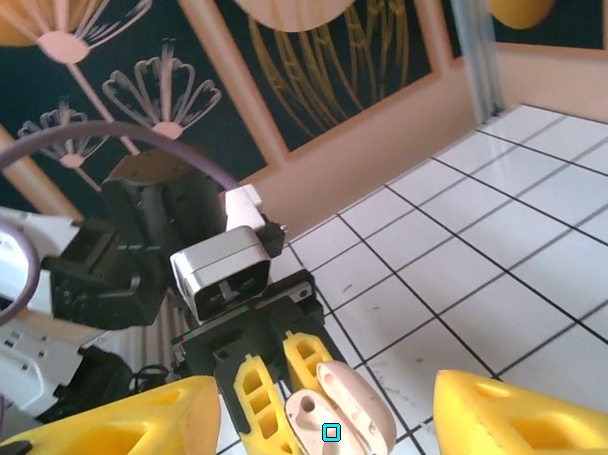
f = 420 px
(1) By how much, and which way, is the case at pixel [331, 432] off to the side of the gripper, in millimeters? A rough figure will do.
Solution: 6 millimetres right
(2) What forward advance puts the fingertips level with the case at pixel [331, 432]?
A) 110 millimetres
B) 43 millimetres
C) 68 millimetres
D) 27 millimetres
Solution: C
